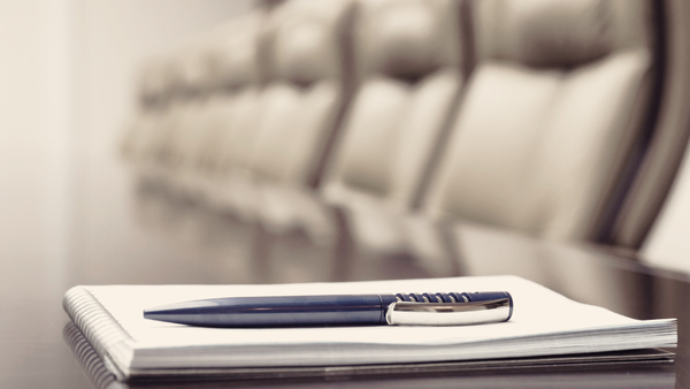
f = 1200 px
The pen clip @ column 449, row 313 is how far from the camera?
17.8 inches or so.

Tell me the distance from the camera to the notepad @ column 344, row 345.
Roughly 16.3 inches from the viewpoint.

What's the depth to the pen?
That's 17.4 inches.

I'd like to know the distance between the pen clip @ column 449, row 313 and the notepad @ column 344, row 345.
I'd say 2.2 inches.

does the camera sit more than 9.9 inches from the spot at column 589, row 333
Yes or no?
Yes.

